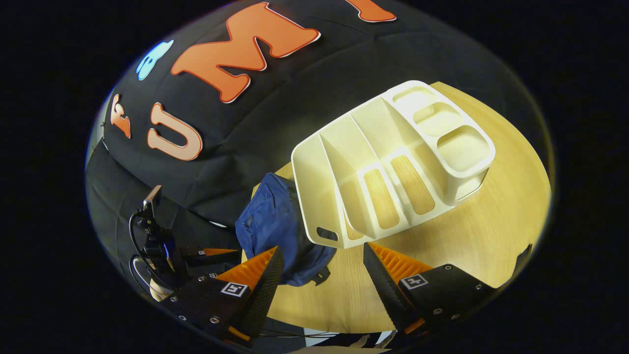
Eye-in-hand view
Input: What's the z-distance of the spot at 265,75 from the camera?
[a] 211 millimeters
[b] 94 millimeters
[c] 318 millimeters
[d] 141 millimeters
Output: c
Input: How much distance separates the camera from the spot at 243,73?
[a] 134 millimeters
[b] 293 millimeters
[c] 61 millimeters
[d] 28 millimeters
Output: b
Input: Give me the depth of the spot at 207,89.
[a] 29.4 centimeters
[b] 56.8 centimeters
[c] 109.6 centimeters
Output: a
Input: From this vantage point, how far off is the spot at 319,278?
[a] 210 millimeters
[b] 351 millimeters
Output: b
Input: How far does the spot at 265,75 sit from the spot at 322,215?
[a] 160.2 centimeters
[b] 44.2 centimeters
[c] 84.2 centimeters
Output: b
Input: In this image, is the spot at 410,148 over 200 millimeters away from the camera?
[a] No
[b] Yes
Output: b
